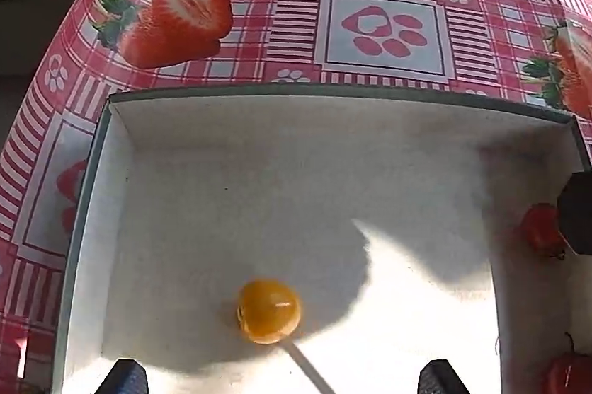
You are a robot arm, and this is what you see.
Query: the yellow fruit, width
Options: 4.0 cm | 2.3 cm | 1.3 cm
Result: 2.3 cm
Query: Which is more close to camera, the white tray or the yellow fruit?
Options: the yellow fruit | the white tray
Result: the yellow fruit
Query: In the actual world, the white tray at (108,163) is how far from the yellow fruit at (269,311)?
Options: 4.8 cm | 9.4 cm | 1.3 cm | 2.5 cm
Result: 9.4 cm
